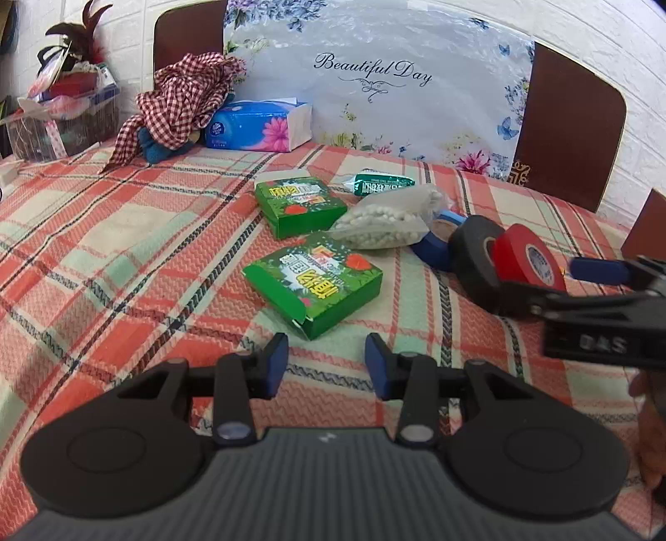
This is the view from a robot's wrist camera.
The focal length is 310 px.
Checking: how far is pixel (228, 236) from my camera right now?
1) 0.378 meters 2) 0.231 meters
=> 2
Which is further into the scene, the checked cloth seen at (104, 249) or the green box seen at (314, 283)?
1) the green box 2) the checked cloth
=> 2
From this vantage point, how far off is the bead bag seen at (389, 222)?
1) 0.200 meters 2) 0.111 meters
=> 1
how far is it pixel (450, 338) to the green box seen at (314, 283)
1) 0.086 meters 2) 0.180 meters
=> 1
